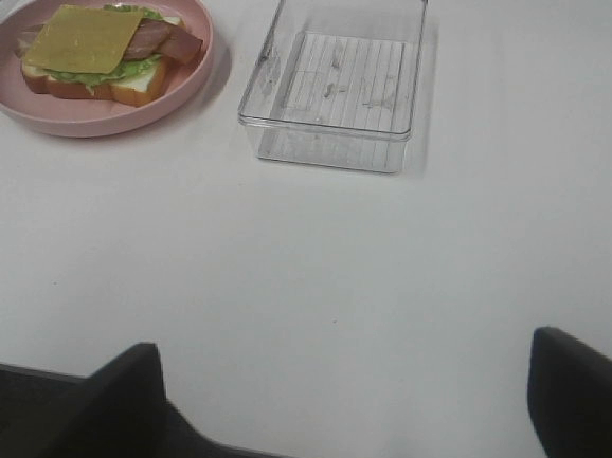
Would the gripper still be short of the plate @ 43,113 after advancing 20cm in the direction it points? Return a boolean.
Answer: true
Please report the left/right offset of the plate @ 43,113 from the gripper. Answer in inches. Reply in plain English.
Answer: To line the gripper up with the plate @ 43,113, it needs to move 9.5in to the left.
